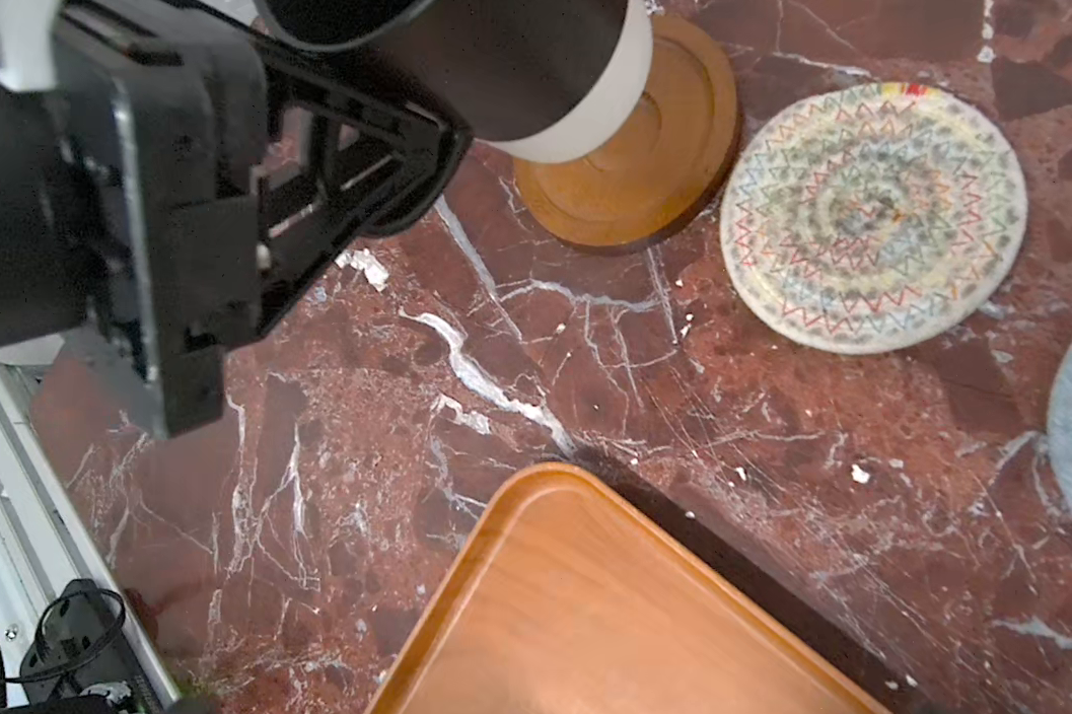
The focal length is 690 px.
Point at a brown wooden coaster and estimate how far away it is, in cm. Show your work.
Pixel: (610, 201)
Opposite edges: (559, 238), (728, 60)
Size in the image = sqrt((728 - 559)**2 + (238 - 60)**2) = 245 px
True size ~ 10.4 cm
Distance from the camera = focal length * true size / size in the image = 690 * 10.4 / 245 = 29.3 cm
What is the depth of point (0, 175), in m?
0.11
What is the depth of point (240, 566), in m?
0.38
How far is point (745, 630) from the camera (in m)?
0.25
